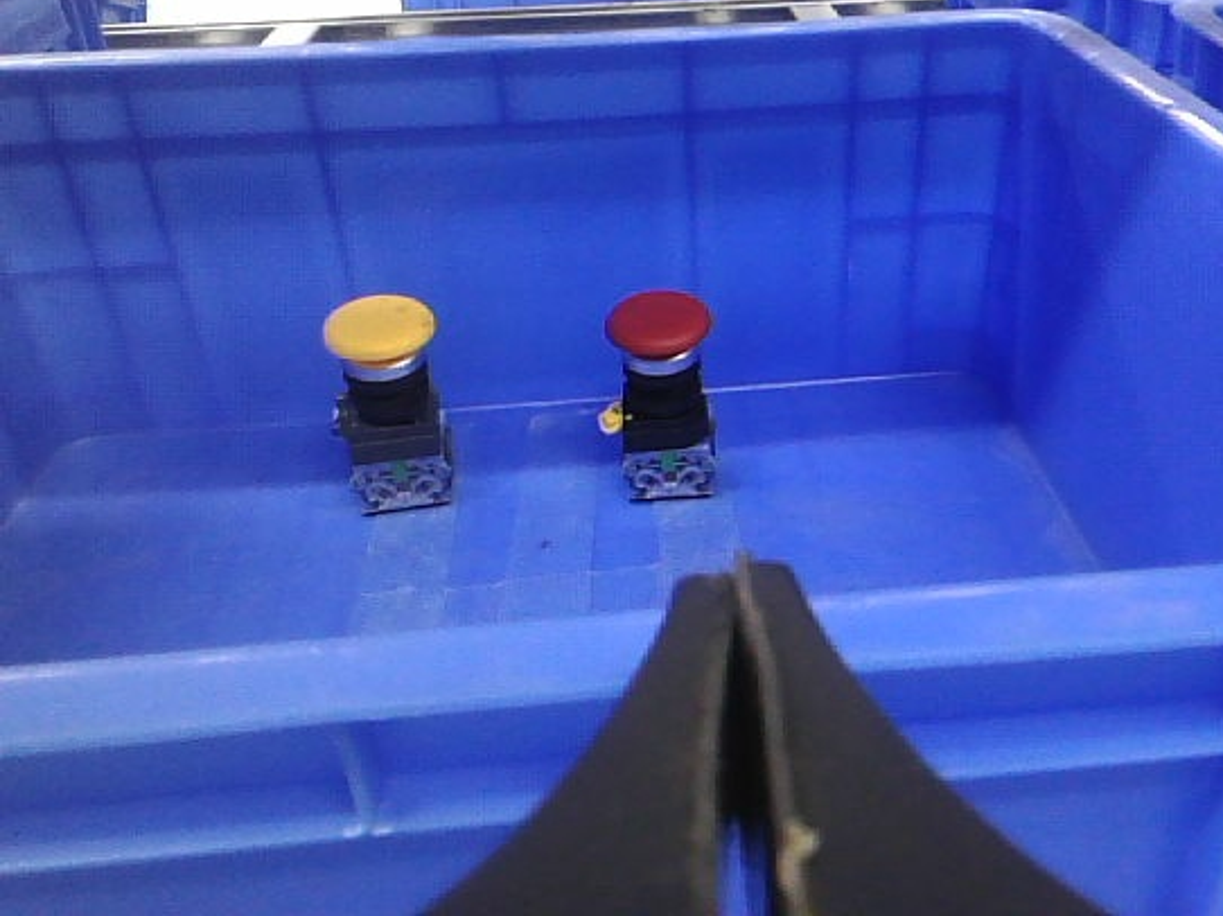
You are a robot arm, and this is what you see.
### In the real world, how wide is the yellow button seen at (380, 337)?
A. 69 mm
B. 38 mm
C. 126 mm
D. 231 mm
B

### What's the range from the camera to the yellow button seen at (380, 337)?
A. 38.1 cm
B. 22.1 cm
A

